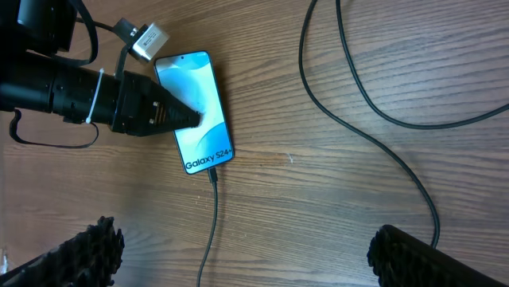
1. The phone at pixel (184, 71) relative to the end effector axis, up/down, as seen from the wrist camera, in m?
Roughly 0.012 m up.
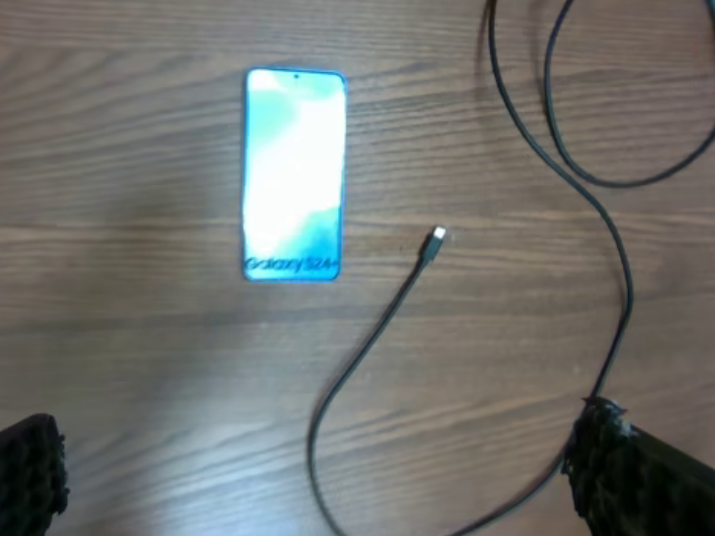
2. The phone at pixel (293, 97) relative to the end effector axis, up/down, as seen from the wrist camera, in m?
Roughly 0.022 m up.
